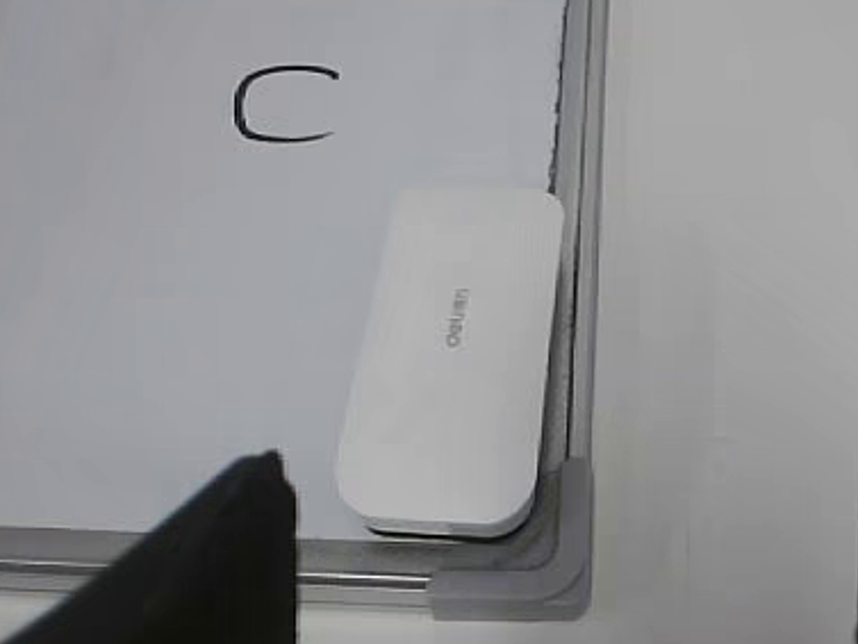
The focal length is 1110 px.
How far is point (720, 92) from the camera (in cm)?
47.6
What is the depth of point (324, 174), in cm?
43.8
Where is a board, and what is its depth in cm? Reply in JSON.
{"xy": [80, 287], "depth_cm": 40.3}
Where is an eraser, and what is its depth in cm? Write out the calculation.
Pixel: (454, 358)
Opposite edges: (361, 349), (546, 372)
Span in the image = √((546 - 361)² + (372 - 349)²) = 186 px
True span ≈ 6.0 cm
Depth = focal length · true span / span in the image = 1110 · 6.0 / 186 = 35.8 cm
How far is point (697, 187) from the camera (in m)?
0.442
